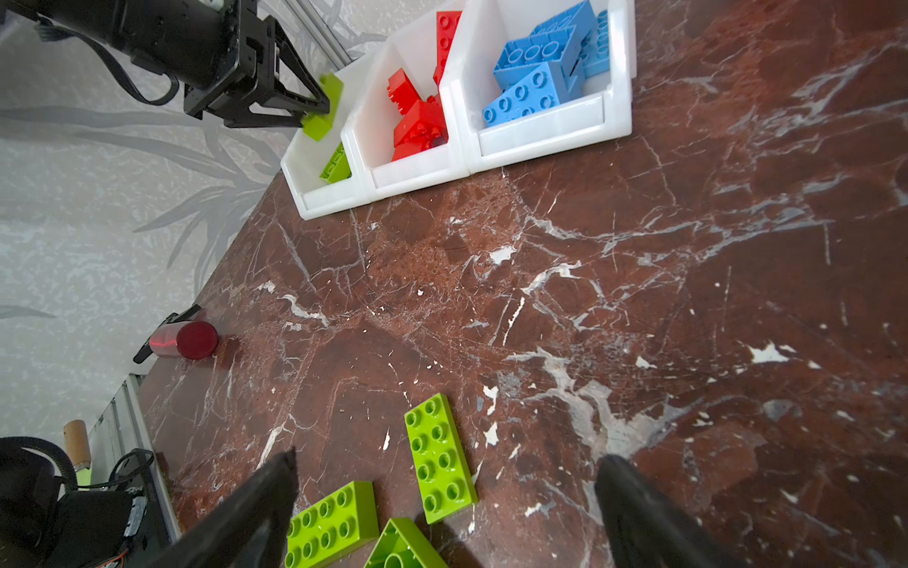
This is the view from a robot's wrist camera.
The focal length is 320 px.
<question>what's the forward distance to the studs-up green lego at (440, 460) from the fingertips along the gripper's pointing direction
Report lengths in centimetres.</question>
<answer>Looks like 6.8 cm.</answer>
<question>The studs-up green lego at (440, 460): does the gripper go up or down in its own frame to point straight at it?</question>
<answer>Shift down.</answer>
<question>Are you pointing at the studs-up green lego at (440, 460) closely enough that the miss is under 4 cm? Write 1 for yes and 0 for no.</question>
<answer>0</answer>
